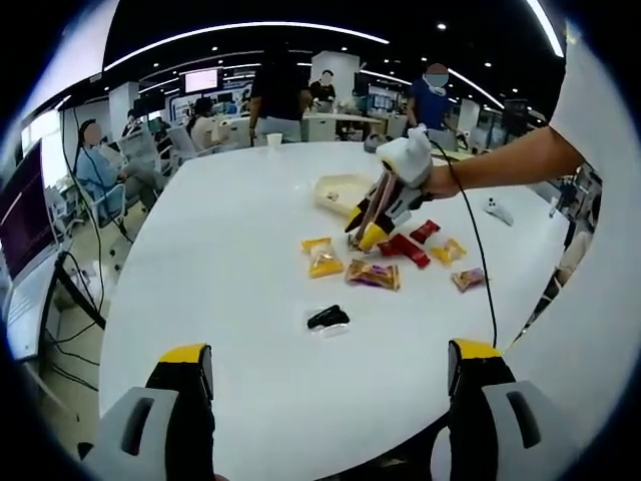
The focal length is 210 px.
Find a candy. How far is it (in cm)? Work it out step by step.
Position in the image: (362, 273)
Edge pixels: (347, 270), (399, 278)
Span in pixels = √((399 - 347)² + (278 - 270)²) = 53 px
Physical span ≈ 8.1 cm
Depth = focal length × physical span / span in pixels = 210 × 8.1 / 53 = 32.1 cm
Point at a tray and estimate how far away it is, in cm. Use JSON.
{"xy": [337, 192], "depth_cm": 54.4}
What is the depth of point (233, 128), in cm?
217.7
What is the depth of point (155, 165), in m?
1.524
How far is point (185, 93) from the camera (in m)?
1.682
